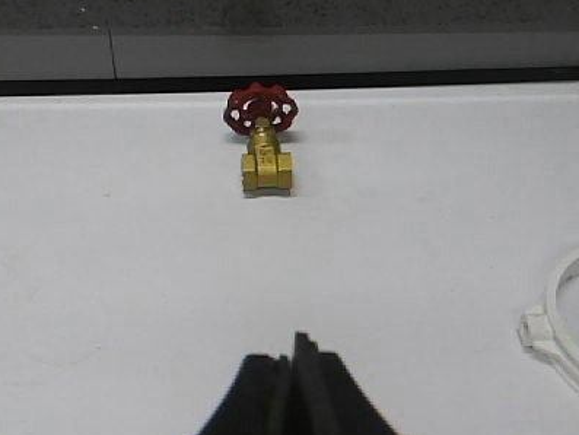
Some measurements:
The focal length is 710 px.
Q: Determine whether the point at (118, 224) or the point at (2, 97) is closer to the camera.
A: I'd say the point at (118, 224).
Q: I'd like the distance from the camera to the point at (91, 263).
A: Estimated at 43.4 centimeters.
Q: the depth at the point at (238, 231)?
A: Estimated at 45.9 centimeters.
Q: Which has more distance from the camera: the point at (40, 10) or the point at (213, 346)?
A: the point at (40, 10)
